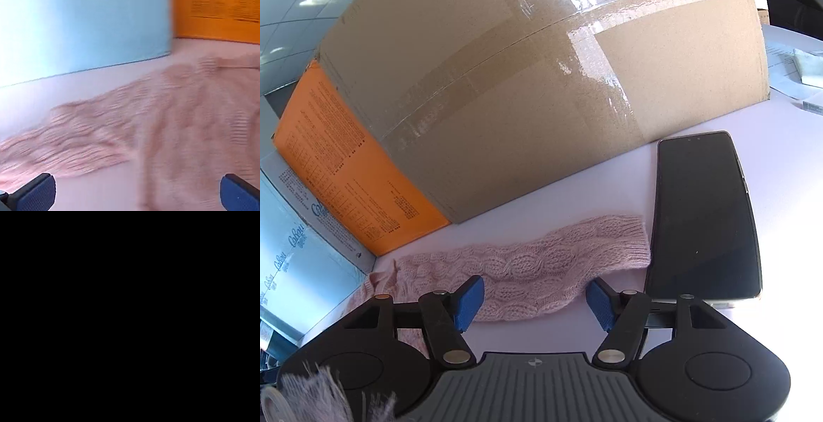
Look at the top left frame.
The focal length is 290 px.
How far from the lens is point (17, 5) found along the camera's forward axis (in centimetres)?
25.9

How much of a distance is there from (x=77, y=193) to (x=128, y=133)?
0.231 ft

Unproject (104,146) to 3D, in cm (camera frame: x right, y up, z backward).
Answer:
(-2.2, -3.4, -24.0)

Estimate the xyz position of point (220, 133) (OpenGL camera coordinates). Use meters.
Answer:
(0.075, -0.023, -0.230)

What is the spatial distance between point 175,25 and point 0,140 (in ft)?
0.80

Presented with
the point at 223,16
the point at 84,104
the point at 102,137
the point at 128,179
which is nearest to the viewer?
the point at 128,179

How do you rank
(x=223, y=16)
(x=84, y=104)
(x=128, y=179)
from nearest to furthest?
(x=128, y=179) → (x=84, y=104) → (x=223, y=16)

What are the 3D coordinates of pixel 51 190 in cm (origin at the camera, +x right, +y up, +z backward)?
(-3.7, -4.0, -12.8)

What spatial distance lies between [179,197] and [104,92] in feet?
0.49

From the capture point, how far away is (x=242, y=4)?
30.9cm

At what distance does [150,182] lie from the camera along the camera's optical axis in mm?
199

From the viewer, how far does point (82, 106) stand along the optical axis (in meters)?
0.28

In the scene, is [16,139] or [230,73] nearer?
[16,139]

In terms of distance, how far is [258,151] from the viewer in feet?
0.69

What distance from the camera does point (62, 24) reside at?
282 mm

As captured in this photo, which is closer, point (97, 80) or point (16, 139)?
point (16, 139)

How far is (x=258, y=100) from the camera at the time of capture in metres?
0.26

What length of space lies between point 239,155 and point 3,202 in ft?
0.57

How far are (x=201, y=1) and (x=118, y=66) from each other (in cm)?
12.8

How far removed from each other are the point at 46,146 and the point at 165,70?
14.7 cm

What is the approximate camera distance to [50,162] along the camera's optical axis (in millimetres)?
233

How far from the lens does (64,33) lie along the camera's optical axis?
11.40 inches

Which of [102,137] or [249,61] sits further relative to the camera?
[249,61]
